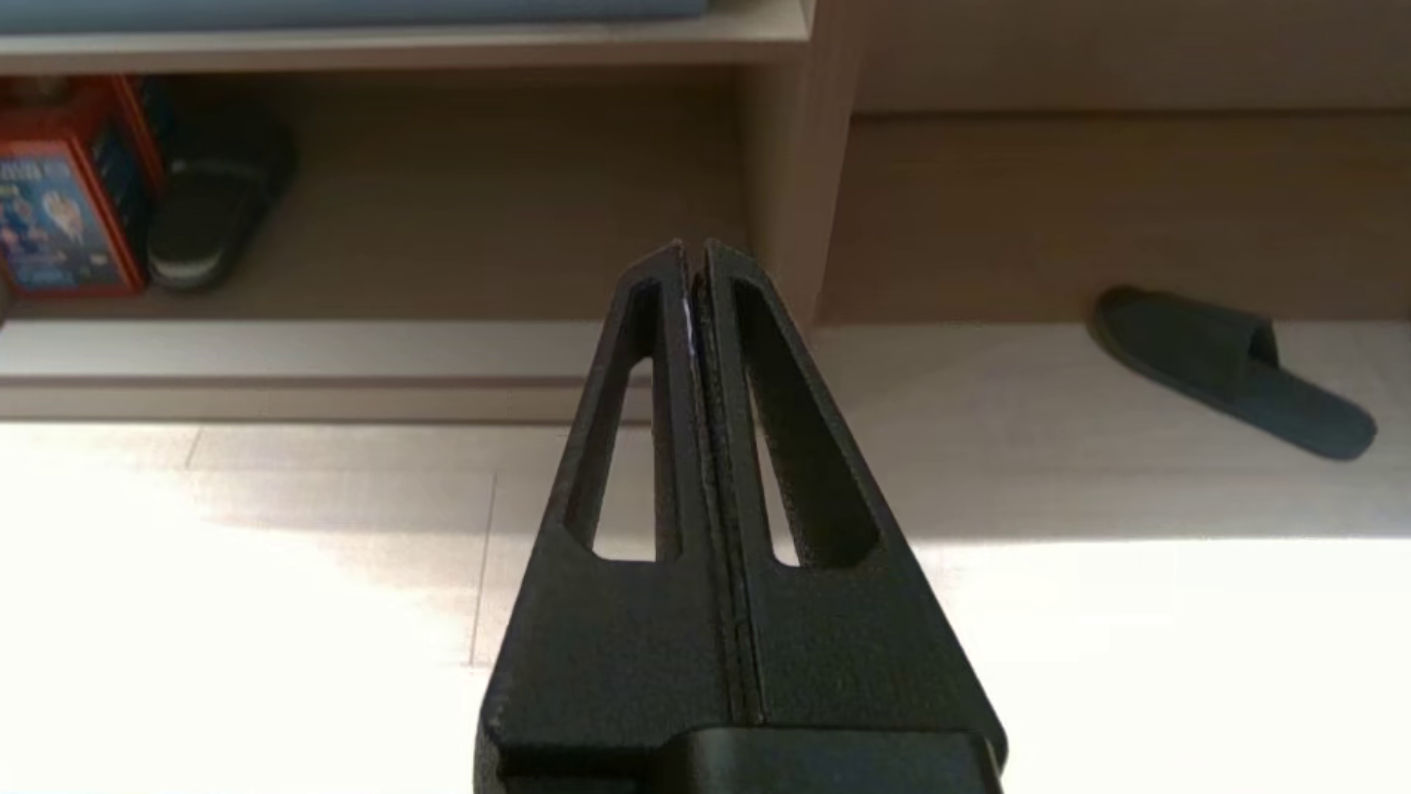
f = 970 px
Prompt: With x increasing rightward, is the step dx from the image centre to the slipper positive? Return JSON.
Response: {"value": "yes"}

Prompt: Would the slipper have to move leftward in the picture to reach its centre? Return JSON.
Response: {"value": "yes"}

